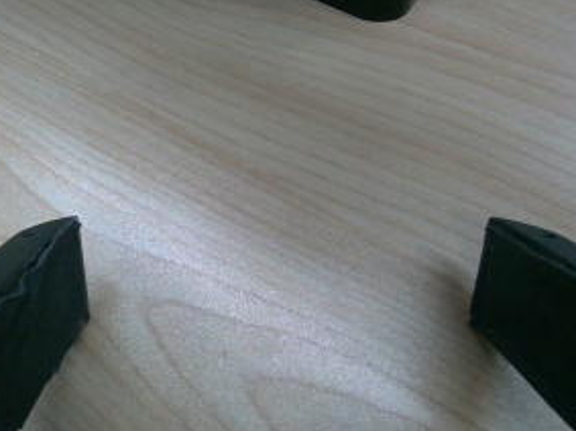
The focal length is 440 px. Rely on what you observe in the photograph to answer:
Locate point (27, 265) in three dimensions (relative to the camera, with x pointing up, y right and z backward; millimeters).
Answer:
(-8, -41, -65)

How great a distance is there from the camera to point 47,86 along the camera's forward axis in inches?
4.83

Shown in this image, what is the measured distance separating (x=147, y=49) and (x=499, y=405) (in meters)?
0.130

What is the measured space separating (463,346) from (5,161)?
12.1cm

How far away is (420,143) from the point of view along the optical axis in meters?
0.124

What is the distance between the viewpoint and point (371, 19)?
5.70 inches

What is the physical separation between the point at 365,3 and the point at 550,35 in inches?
2.36

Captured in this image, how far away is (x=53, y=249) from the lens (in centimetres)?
7.1

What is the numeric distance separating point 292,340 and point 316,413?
0.049 feet

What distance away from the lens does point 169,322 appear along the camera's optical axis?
96 mm

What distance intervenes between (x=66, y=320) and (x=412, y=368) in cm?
7.0

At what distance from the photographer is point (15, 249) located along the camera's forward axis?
0.068 m

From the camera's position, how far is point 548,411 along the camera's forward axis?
3.75 inches

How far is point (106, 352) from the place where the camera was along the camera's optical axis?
0.091 meters

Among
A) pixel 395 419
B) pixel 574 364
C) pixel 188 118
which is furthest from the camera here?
pixel 188 118

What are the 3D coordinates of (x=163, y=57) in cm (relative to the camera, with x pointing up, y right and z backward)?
(4.8, -3.8, -13.1)

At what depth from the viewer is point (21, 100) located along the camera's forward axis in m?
0.120

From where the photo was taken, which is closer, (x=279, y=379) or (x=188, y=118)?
(x=279, y=379)

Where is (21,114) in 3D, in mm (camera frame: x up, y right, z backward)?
(29, -76, -117)

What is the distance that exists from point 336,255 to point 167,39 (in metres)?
0.086

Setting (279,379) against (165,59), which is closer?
(279,379)

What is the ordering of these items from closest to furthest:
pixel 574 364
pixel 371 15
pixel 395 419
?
pixel 574 364 → pixel 395 419 → pixel 371 15

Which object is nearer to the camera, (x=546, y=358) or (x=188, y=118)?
(x=546, y=358)
